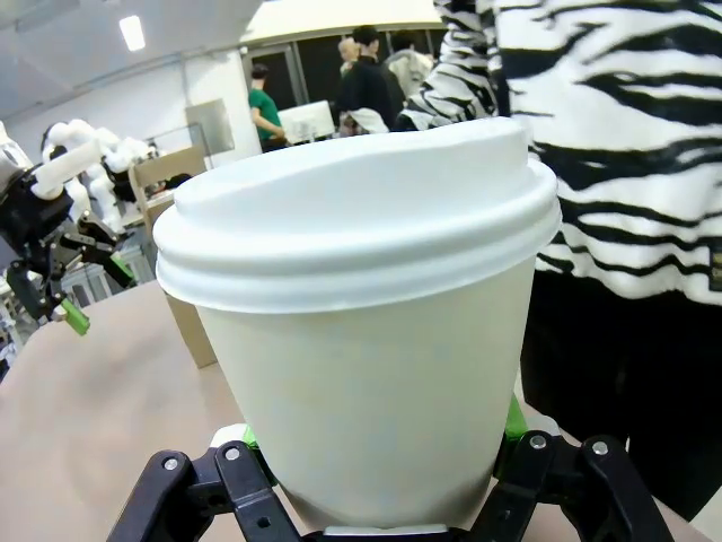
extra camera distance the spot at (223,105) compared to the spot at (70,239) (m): 5.1
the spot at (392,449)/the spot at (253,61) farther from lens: spot at (253,61)
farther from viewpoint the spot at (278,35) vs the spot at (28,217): spot at (278,35)
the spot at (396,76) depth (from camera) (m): 2.9
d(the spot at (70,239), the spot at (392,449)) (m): 0.4
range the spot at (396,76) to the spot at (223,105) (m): 3.5
